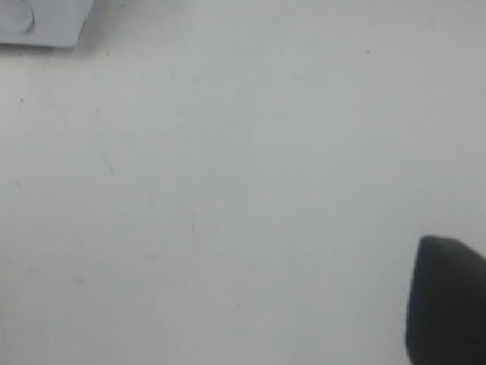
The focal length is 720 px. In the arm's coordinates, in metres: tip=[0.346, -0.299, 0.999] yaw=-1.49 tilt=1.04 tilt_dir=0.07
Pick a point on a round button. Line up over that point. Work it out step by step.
Round button: pixel (6, 12)
Going straight down, the gripper lands: below the image
Offset right in the image ~ -0.129 m
Offset up in the image ~ 0.326 m
Image right, in the arm's axes = (cos(yaw), sin(yaw)) = (cos(-1.49), sin(-1.49)) = (0.081, -0.997)
Image up, in the arm's axes = (-sin(yaw), cos(yaw)) = (0.997, 0.081)
Move = offset right * image right + offset up * image up = -0.129 * (0.081, -0.997) + 0.326 * (0.997, 0.081) = (0.315, 0.155) m
Target = tip + move = (0.346, -0.299) + (0.315, 0.155) = (0.661, -0.144) m
Distance to move = sqrt(0.315**2 + 0.155**2) = 0.351 m
Already lined up (within 0.02 m)? 0.351 >= 0.02, so no
